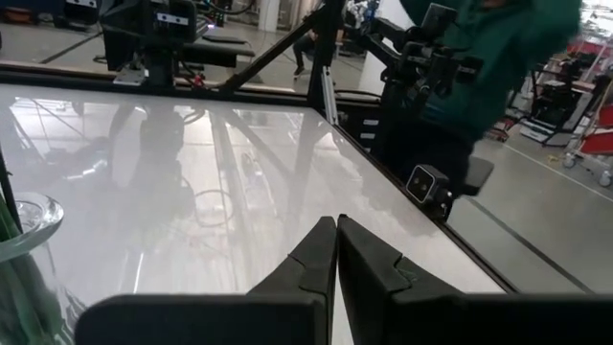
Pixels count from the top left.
* **the point at <63, 113> camera range:** 498 millimetres.
* **the point at <536, 243>–the point at <84, 193> distance:** 2747 millimetres.
* **the point at <164, 321> depth from viewpoint:** 35 millimetres.
